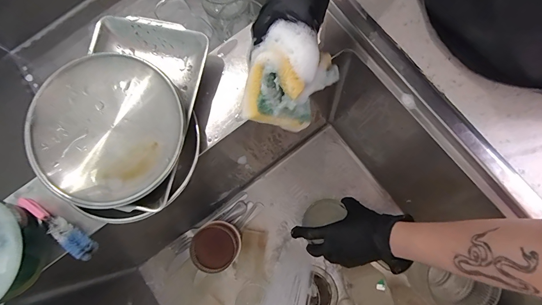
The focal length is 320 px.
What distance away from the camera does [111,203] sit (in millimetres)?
341

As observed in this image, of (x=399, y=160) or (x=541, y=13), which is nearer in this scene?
(x=541, y=13)

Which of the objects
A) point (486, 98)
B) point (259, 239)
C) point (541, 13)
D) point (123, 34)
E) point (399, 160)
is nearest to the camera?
point (541, 13)

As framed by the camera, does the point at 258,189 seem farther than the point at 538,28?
Yes

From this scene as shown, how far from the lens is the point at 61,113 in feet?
1.186

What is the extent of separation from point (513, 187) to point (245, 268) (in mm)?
434

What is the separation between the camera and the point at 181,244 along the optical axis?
0.630 m

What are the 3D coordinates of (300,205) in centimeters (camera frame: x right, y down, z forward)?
(6.0, 10.6, 63.8)

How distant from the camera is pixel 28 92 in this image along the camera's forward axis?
73.4 cm

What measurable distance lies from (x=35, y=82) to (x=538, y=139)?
92.1 cm

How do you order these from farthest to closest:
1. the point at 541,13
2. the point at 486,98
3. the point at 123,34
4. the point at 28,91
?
the point at 28,91
the point at 123,34
the point at 486,98
the point at 541,13

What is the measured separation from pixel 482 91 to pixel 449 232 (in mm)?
160

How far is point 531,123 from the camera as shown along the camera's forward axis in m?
0.334

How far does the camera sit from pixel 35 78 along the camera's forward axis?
2.416 feet

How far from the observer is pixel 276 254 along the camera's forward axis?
2.039 feet

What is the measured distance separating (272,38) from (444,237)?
27.2 centimetres

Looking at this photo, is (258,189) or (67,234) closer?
(67,234)

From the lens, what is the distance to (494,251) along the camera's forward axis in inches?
10.23

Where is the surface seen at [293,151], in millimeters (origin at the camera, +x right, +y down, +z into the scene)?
(47, -1, 651)

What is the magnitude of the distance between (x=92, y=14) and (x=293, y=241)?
680 mm

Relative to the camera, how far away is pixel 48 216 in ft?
1.207

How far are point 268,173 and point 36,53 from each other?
1.969 ft

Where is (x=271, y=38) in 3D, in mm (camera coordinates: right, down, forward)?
(0, -98, 277)
